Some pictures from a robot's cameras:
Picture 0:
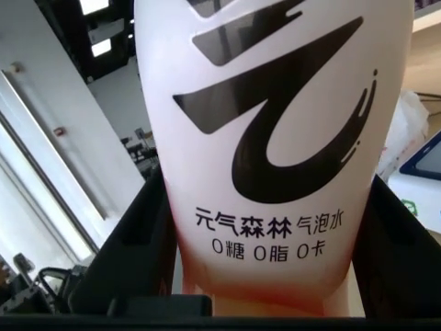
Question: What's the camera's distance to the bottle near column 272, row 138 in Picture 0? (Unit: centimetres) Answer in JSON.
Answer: {"result_cm": 6.2}

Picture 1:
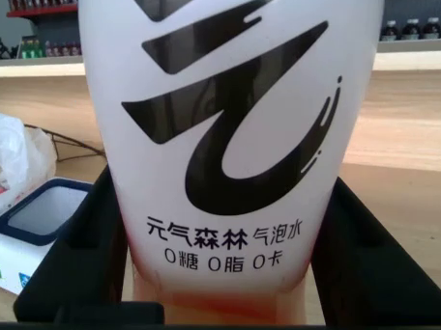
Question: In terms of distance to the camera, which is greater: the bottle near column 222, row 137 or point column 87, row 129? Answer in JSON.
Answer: {"result": "point column 87, row 129"}

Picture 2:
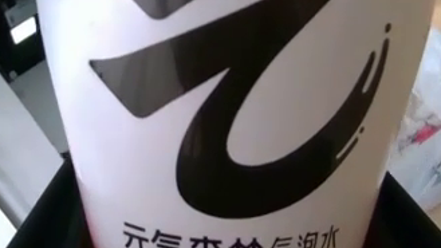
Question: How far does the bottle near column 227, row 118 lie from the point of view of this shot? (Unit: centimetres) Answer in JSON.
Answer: {"result_cm": 6.3}

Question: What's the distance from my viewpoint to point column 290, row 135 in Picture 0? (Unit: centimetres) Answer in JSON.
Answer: {"result_cm": 6.2}

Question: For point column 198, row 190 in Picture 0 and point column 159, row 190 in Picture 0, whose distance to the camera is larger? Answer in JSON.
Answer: {"result": "point column 159, row 190 in Picture 0"}

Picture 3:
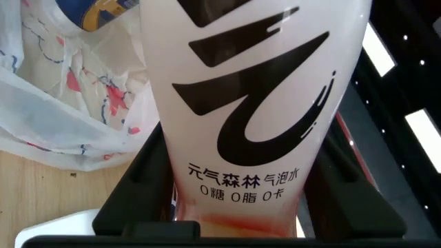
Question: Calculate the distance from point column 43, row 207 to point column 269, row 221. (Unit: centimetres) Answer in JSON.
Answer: {"result_cm": 18.2}

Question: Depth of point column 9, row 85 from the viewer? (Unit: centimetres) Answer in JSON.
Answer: {"result_cm": 15.5}

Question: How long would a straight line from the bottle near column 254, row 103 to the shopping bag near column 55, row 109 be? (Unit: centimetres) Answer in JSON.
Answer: {"result_cm": 18.7}

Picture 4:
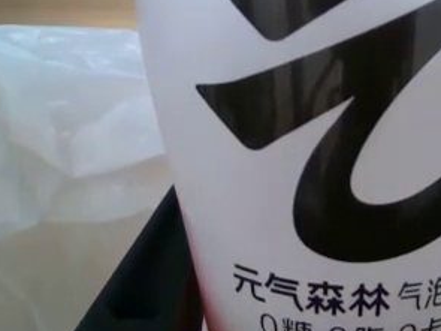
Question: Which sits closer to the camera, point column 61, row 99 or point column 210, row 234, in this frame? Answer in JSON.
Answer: {"result": "point column 210, row 234"}

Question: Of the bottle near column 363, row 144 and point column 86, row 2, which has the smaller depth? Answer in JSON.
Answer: {"result": "bottle near column 363, row 144"}

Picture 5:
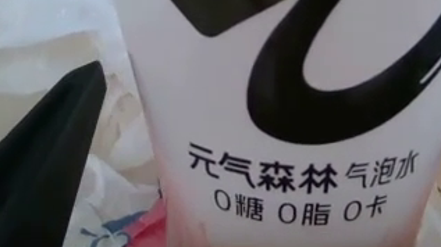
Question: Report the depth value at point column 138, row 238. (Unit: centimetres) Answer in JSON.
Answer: {"result_cm": 19.3}

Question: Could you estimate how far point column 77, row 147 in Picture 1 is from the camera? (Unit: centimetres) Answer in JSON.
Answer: {"result_cm": 63.9}

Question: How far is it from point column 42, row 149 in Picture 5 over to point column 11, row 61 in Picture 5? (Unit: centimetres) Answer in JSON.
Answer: {"result_cm": 12.2}

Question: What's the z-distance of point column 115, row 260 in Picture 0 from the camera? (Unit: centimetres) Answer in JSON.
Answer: {"result_cm": 7.6}

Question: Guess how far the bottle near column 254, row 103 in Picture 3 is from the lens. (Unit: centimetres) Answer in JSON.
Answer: {"result_cm": 6.2}

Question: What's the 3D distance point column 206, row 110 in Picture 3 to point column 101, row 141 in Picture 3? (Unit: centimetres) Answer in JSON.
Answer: {"result_cm": 19.0}

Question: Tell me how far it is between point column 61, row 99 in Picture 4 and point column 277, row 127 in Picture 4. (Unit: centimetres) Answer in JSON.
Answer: {"result_cm": 16.1}

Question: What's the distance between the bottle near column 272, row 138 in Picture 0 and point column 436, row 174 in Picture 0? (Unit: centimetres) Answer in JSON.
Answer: {"result_cm": 28.8}

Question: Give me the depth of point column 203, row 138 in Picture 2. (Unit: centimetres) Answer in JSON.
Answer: {"result_cm": 6.5}

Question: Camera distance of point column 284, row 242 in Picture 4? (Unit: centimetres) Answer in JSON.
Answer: {"result_cm": 6.8}

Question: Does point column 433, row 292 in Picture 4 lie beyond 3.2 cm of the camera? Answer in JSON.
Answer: {"result": true}

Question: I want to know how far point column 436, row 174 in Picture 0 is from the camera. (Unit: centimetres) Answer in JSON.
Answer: {"result_cm": 27.3}

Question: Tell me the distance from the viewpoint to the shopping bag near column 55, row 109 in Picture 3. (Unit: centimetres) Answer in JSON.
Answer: {"result_cm": 18.0}

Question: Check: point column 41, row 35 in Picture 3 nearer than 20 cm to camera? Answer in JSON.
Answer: {"result": false}

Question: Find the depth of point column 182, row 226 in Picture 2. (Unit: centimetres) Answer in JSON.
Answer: {"result_cm": 7.1}

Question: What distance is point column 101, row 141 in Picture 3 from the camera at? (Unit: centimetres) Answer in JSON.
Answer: {"result_cm": 21.6}

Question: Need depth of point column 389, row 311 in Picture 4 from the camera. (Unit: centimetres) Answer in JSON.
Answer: {"result_cm": 6.9}

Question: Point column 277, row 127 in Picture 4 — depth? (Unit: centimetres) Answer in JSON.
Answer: {"result_cm": 6.1}

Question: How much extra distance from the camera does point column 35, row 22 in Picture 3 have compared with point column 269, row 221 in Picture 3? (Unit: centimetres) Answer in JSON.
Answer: {"result_cm": 14.9}

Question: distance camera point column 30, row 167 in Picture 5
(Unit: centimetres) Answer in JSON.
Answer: {"result_cm": 8.6}

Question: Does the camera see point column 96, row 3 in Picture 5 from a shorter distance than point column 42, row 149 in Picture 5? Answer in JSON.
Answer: {"result": false}

